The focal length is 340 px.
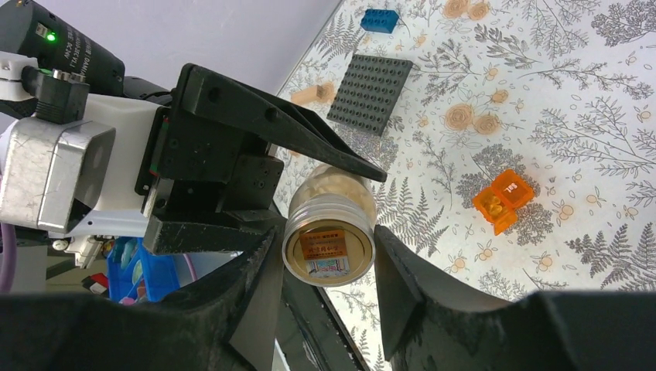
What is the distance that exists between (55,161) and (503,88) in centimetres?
46.6

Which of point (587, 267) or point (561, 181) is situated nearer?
point (587, 267)

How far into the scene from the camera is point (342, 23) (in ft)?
2.171

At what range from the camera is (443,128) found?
18.66 inches

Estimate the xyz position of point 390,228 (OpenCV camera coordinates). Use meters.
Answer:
(0.087, 0.058, 0.495)

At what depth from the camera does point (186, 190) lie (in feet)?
0.656

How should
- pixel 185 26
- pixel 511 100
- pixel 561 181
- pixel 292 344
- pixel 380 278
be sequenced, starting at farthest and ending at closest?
pixel 185 26 > pixel 292 344 > pixel 511 100 > pixel 561 181 > pixel 380 278

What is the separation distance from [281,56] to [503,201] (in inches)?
23.83

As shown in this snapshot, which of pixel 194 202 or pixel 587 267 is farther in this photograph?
pixel 587 267

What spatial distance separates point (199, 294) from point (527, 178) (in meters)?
0.413

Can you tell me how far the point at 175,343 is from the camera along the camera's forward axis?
0.037m

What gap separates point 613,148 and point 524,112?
0.100 meters

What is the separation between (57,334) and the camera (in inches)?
1.25

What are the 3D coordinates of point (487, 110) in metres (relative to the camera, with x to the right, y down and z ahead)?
(0.207, -0.105, 0.439)

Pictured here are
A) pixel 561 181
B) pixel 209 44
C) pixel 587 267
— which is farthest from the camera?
pixel 209 44

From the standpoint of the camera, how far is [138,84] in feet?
0.797

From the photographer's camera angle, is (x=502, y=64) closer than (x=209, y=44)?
Yes

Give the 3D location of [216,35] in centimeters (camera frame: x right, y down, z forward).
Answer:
(-23.4, -31.7, 68.2)

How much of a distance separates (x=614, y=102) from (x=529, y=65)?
0.343 feet

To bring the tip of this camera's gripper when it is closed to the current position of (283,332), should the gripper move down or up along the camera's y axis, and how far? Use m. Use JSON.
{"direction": "down", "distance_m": 0.020}

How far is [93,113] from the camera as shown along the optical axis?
0.493 feet

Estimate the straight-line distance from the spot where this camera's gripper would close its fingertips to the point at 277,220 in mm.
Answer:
91

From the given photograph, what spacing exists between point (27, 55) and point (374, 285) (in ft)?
0.672

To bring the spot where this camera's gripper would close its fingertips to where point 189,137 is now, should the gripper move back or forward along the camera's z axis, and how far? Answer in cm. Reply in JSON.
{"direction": "forward", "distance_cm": 3.0}

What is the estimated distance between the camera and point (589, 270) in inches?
13.26

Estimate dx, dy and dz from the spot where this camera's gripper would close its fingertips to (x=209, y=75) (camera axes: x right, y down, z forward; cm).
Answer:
(-5.8, -7.3, 1.0)

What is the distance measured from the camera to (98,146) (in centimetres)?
13.9
